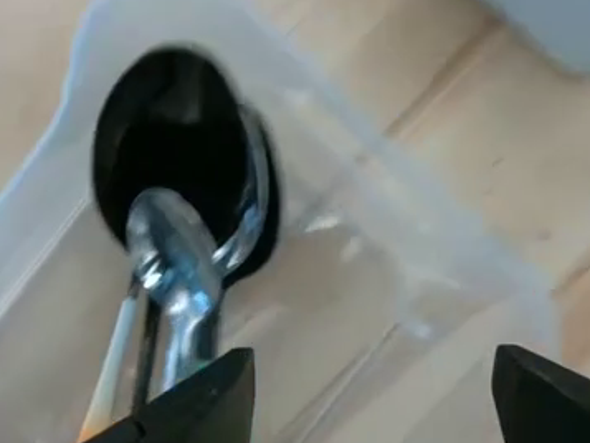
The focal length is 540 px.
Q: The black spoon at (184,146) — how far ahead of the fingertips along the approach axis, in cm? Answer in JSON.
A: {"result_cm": 5.2}
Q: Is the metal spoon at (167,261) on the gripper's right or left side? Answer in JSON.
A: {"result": "left"}
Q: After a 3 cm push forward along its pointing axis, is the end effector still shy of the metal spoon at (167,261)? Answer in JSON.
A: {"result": true}
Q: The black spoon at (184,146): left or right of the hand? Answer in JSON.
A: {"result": "left"}
